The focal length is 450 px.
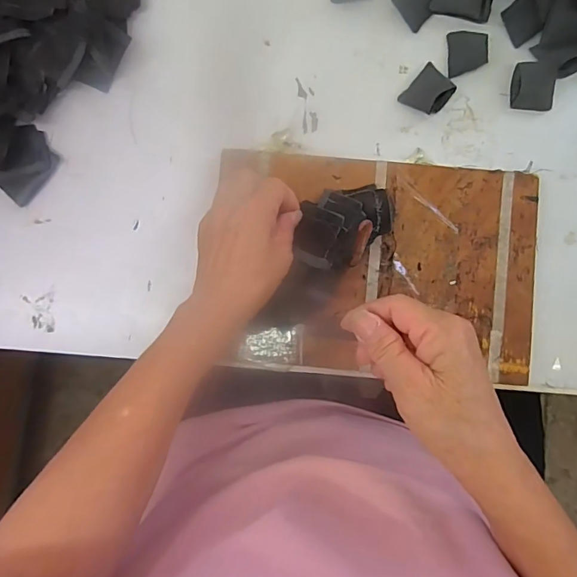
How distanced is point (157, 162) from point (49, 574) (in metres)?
0.29

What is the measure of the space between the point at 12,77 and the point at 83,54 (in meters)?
0.06

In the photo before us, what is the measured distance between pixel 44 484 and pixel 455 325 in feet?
0.87

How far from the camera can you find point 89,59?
1.281 ft

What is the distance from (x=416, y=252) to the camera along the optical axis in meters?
0.38

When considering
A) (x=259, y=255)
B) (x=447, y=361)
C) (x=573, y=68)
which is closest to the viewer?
(x=447, y=361)

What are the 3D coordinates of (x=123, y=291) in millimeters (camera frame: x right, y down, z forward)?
(-142, 1, 412)

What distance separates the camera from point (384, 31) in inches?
15.01

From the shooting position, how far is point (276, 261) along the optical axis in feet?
1.09

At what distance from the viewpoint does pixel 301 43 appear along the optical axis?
0.39 metres

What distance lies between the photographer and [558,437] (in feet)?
3.62

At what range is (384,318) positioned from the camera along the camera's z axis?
10.78 inches

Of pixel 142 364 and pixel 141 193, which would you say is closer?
pixel 142 364

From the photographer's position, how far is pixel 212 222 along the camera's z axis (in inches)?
13.26

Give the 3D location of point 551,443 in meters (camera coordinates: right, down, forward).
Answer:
(0.639, 0.372, 1.104)

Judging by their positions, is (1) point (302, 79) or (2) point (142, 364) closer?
(2) point (142, 364)

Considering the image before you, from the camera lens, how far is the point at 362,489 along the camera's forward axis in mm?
325

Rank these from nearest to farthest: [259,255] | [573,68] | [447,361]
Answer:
[447,361], [259,255], [573,68]

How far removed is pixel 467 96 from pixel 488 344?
21.8 cm

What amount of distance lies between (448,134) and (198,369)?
11.12 inches

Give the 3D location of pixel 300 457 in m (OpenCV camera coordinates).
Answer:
(0.011, 0.129, 0.372)

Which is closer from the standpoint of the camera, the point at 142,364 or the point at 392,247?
the point at 142,364

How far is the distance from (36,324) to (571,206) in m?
0.47
